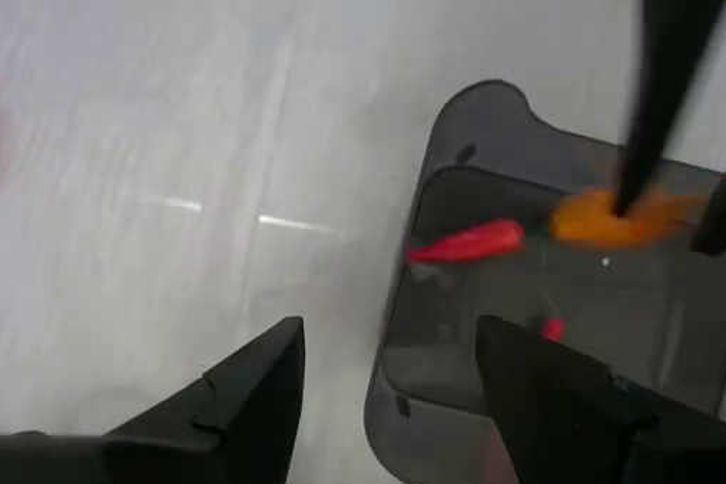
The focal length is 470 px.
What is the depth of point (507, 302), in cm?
23.0
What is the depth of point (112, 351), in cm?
22.7
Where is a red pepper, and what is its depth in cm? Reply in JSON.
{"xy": [464, 242], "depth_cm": 22.3}
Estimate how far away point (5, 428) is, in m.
0.22
